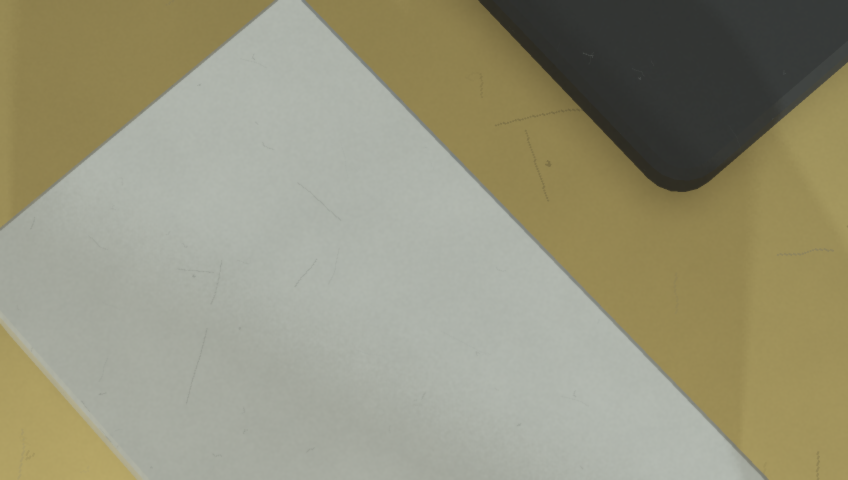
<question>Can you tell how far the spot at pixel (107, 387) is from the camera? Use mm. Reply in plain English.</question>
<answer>383 mm.</answer>
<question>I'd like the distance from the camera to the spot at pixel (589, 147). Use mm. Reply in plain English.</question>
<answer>Somewhere near 453 mm.</answer>
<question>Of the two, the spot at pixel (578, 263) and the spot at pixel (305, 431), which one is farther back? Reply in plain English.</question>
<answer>The spot at pixel (578, 263) lies farther out.</answer>
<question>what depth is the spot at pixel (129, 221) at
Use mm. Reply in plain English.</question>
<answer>The camera is 392 mm from the spot at pixel (129, 221).</answer>
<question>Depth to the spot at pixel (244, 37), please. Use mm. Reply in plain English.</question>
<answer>Somewhere near 402 mm.</answer>
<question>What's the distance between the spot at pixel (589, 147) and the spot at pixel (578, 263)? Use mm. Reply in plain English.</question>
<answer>My estimate is 26 mm.</answer>
